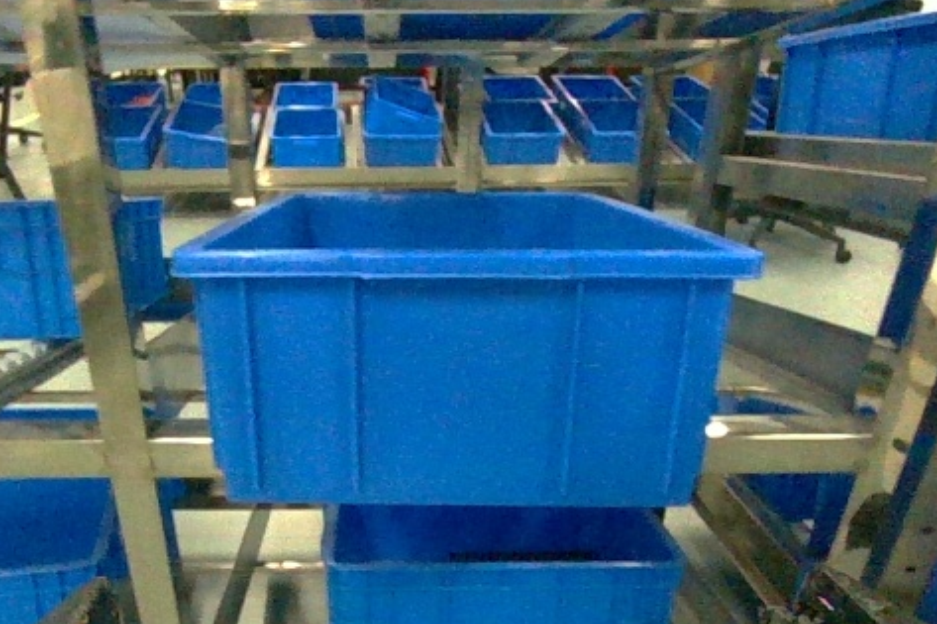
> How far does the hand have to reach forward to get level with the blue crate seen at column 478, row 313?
around 37.6 cm
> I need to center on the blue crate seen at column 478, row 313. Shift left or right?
right
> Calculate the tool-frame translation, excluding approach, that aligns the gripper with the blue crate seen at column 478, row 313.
right: 4.5 cm, down: 11.8 cm
